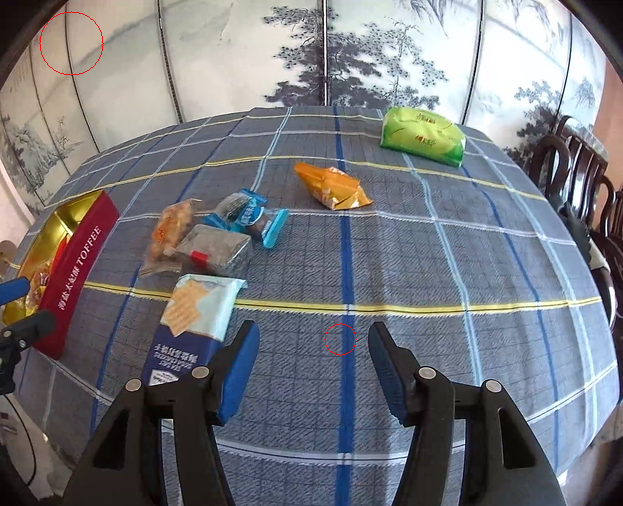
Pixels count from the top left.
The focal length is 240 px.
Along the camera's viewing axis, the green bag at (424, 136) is 294 millimeters out.
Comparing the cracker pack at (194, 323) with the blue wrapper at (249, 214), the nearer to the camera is the cracker pack.
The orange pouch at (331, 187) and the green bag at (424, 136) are 202 millimeters apart.
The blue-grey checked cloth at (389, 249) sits 211 millimeters from the camera.
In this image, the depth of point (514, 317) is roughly 162 millimeters.
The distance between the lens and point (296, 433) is 125 millimeters.
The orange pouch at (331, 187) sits 225 millimeters from the camera.
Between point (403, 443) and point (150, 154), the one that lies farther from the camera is point (150, 154).
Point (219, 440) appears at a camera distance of 119 millimeters.
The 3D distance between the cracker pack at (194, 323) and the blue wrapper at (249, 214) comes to 106 millimeters.
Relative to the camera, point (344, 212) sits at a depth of 243 millimeters.
